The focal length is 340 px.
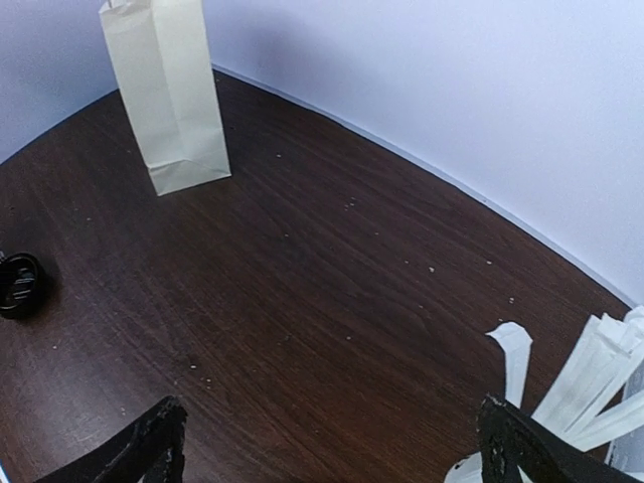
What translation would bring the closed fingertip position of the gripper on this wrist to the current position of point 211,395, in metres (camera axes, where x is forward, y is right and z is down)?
(0.202, -0.113, 0.097)

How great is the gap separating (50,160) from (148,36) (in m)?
0.401

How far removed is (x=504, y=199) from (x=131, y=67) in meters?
0.540

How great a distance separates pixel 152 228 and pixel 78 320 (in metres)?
0.154

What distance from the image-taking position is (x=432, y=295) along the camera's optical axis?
1.247 ft

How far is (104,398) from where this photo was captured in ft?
0.899

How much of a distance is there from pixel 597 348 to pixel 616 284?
0.454 meters

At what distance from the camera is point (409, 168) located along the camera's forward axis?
1.688 ft

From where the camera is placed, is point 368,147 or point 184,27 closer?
point 184,27

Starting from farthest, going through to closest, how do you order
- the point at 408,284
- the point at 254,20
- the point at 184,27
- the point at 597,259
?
the point at 254,20
the point at 597,259
the point at 408,284
the point at 184,27

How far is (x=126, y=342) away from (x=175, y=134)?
0.256 m

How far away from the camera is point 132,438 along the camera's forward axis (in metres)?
0.064

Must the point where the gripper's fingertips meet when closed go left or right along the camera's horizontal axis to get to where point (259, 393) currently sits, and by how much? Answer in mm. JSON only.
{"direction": "left", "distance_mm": 67}

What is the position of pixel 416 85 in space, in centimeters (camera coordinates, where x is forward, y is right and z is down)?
(46.7, 13.4, -23.2)

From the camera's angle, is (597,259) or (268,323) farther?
(597,259)

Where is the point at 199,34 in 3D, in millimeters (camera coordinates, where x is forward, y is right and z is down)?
(303, -136, -219)

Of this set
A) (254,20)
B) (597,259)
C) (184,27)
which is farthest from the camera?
(254,20)

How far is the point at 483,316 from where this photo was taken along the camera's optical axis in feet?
1.201

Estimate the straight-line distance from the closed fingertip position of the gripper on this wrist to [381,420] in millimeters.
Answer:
238

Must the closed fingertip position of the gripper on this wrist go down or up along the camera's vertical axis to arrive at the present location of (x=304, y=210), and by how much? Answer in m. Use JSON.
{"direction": "up", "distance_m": 0.092}

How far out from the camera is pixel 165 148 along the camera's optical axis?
394mm

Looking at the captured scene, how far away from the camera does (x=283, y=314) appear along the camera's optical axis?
355 mm

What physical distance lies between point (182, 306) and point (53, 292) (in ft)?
0.629

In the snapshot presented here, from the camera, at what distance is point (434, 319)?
36.1 centimetres

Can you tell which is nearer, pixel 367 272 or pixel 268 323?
pixel 268 323

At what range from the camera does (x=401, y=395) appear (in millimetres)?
308

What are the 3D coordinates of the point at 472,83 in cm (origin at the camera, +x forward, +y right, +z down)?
(40.8, 20.1, -21.5)
